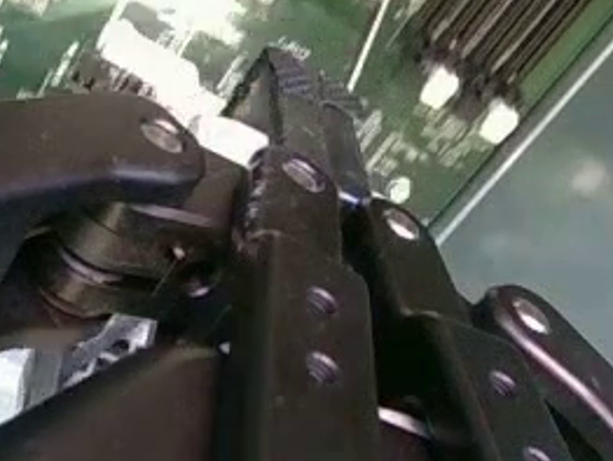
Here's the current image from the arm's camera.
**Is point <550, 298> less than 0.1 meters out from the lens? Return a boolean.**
False

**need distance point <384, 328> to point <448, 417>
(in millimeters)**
Looks like 20 millimeters.

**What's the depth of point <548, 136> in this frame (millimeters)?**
Looks like 267 millimeters.

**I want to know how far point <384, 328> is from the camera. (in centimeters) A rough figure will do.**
11 centimeters or so.

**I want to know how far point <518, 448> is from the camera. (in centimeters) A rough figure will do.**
9 centimeters, roughly.

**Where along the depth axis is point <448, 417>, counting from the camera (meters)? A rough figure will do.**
I'd say 0.09 meters.

